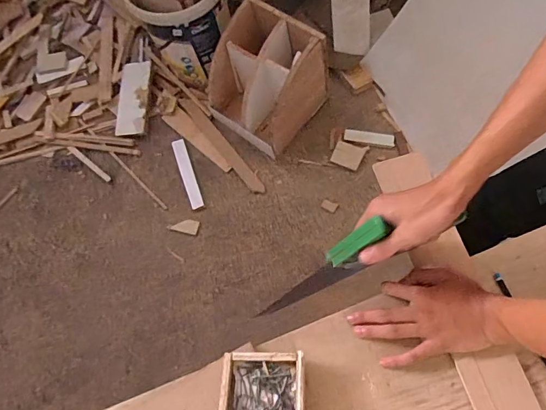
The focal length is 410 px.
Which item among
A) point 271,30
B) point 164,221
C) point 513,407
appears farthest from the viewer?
point 164,221

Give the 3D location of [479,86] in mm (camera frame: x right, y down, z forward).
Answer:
(757, -434, 1454)

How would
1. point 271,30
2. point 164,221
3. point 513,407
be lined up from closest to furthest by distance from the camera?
point 513,407 < point 271,30 < point 164,221

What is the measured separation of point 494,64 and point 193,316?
4.450 feet

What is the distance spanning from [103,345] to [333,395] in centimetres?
101.7

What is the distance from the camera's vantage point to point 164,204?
1.439m

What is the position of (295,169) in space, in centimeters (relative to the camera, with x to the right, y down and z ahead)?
(7.9, -12.2, 143.4)

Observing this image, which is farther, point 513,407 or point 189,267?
point 189,267

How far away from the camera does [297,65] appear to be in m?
1.226

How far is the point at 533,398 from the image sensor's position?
1.540ft

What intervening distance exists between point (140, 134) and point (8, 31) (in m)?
0.659

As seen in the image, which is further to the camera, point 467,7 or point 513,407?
point 467,7

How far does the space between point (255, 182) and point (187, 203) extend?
23.7 cm

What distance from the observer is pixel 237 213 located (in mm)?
1401

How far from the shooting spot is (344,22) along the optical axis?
147.8cm

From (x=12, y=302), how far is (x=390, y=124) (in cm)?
137.0

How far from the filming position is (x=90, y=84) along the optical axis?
61.88 inches

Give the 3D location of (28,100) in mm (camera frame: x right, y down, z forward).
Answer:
(-876, -375, 1563)

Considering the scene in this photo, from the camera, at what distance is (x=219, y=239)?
4.505 feet

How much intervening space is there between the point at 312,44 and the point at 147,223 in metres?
0.780

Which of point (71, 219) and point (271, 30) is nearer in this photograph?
point (271, 30)

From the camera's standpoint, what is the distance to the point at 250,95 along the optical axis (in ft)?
4.317

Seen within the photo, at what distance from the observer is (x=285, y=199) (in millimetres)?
1403
